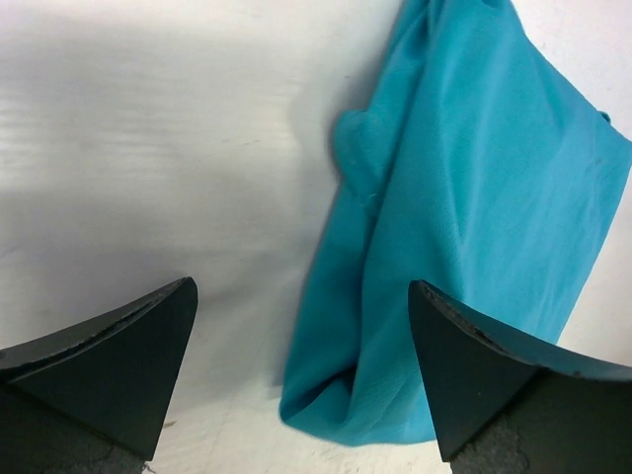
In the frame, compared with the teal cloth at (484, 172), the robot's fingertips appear lower.
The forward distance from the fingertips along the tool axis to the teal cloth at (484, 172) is 5.4 cm.
